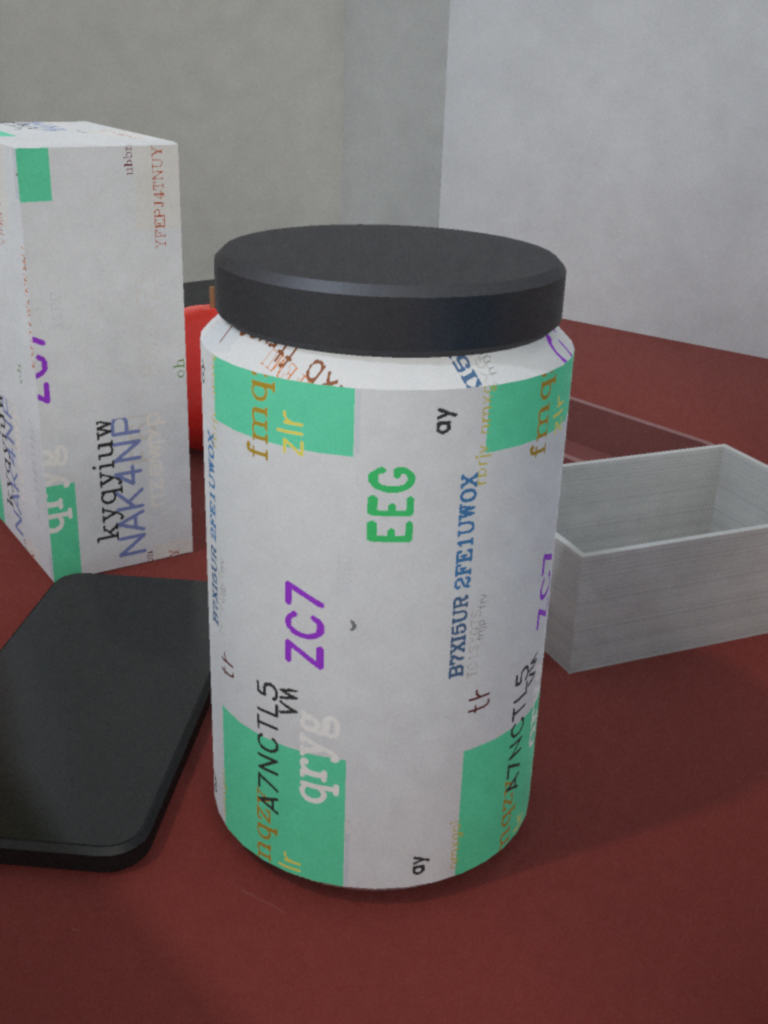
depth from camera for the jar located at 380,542 9.5 inches
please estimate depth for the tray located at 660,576 15.2 inches
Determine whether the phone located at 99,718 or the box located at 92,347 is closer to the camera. the phone
